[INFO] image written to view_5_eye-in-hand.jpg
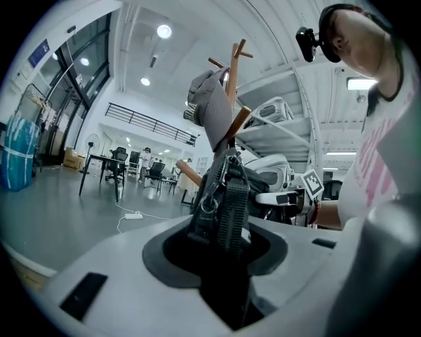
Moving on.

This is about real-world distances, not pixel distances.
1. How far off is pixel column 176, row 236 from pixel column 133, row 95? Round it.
~23 ft
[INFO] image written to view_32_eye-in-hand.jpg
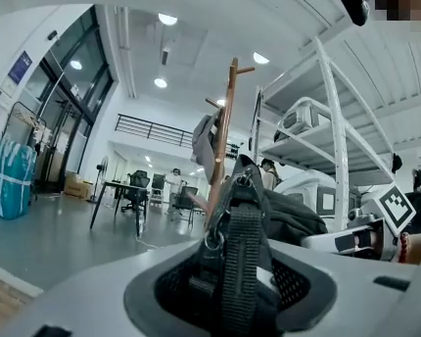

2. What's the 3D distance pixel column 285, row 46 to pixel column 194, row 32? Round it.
~12 ft
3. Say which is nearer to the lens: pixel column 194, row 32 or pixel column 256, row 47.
Pixel column 256, row 47
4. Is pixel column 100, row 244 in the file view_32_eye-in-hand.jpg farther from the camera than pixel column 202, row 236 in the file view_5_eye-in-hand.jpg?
Yes
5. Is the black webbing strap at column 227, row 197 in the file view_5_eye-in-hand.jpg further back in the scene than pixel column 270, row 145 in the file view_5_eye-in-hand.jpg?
No
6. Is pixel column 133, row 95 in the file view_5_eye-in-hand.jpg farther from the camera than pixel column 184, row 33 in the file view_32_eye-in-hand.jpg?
Yes
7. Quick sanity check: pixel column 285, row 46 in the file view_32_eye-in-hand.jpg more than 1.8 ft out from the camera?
Yes
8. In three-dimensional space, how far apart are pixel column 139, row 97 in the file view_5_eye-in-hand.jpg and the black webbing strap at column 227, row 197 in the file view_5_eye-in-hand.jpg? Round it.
~23 ft
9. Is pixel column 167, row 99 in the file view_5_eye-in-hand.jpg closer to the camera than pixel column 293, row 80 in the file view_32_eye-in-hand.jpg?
No
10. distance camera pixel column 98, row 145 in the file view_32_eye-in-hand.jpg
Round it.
~15 ft
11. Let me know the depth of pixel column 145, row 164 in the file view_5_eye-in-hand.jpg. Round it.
~11 ft
